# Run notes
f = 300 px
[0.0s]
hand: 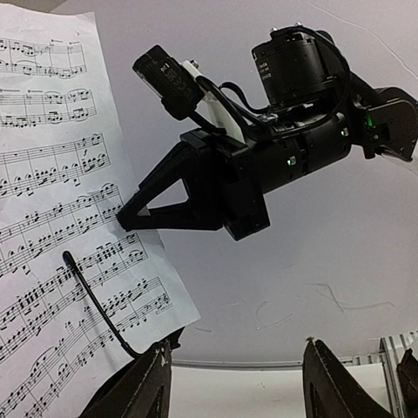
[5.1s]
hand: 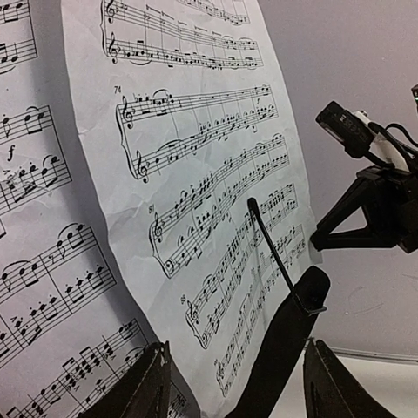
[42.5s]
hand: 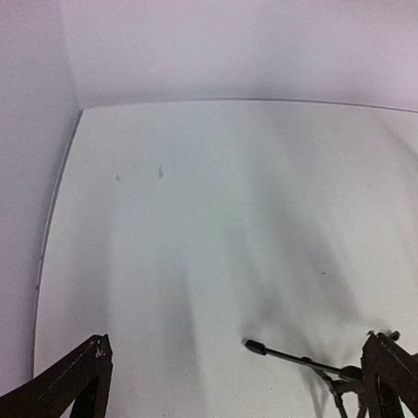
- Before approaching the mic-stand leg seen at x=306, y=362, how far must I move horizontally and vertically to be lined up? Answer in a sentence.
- 7.1 centimetres right and 17.7 centimetres down should do it.
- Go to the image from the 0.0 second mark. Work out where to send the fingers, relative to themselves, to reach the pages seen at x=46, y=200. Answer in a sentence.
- Move the gripper 13.0 centimetres left, 1.6 centimetres up and 9.5 centimetres forward.
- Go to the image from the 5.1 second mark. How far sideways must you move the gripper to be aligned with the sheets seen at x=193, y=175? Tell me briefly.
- 2.2 centimetres left.
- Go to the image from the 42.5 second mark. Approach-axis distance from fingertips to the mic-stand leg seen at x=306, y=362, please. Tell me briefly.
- Roughly 11.6 centimetres.
